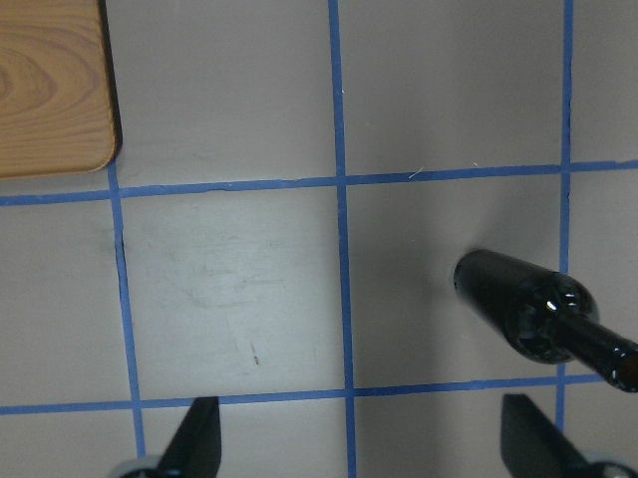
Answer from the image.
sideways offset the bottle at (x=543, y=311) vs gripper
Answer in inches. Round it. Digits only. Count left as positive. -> -6
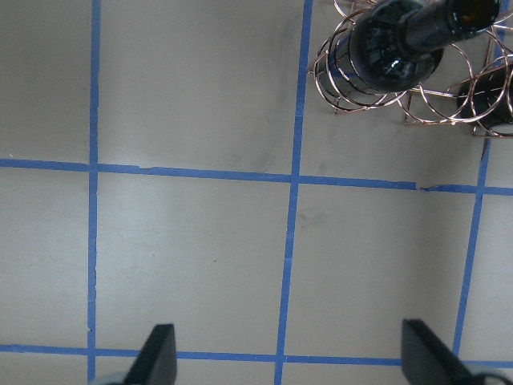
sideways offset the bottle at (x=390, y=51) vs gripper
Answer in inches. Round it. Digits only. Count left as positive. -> -3
